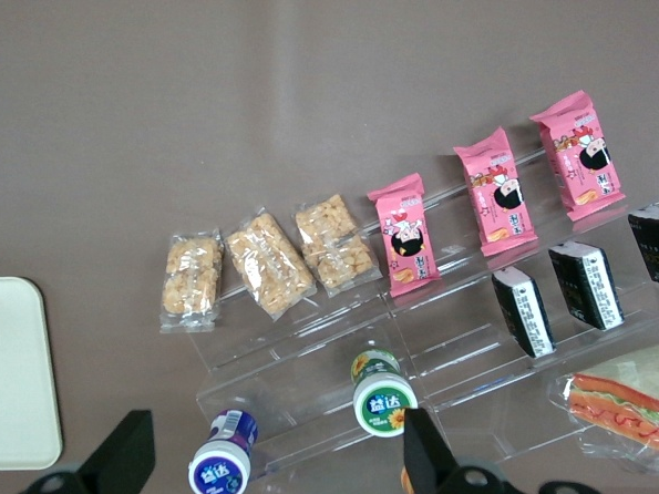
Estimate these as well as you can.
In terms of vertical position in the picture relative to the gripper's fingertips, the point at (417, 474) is further down.
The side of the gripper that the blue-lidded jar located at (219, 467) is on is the left.
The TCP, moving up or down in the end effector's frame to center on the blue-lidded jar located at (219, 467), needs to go 15.8 cm down.
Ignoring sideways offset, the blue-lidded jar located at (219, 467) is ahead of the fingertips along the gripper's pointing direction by 21.2 cm.
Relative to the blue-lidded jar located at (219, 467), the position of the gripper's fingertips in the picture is higher.
